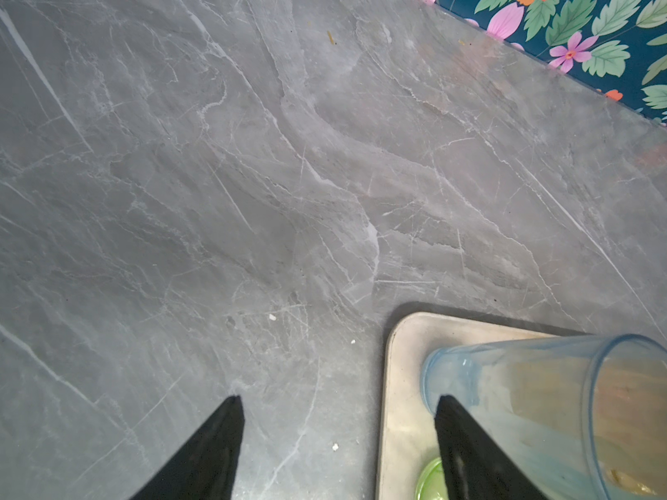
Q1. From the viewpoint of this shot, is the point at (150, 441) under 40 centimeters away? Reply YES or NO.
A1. YES

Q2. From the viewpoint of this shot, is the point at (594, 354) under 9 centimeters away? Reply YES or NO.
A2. NO

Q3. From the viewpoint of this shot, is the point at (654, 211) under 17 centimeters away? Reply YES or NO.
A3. NO

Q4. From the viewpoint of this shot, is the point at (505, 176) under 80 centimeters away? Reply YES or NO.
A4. YES

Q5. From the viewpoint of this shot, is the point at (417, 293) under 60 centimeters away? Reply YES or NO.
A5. YES

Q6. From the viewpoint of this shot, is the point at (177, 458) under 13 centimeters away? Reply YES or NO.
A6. YES

